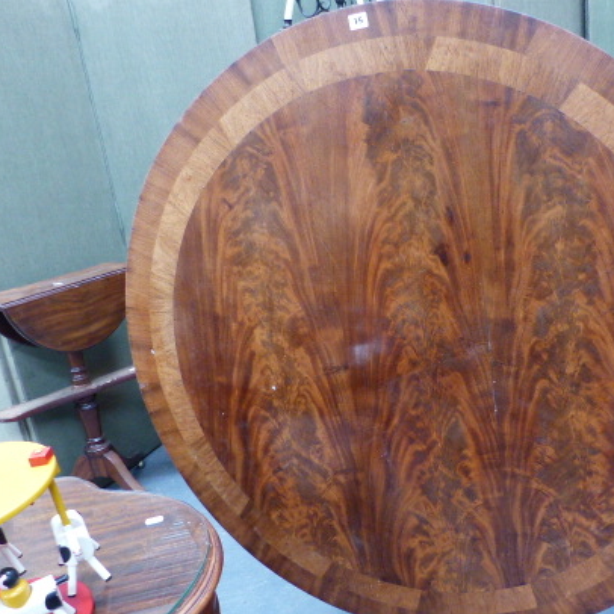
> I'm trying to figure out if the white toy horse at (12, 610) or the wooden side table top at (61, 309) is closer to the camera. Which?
The white toy horse
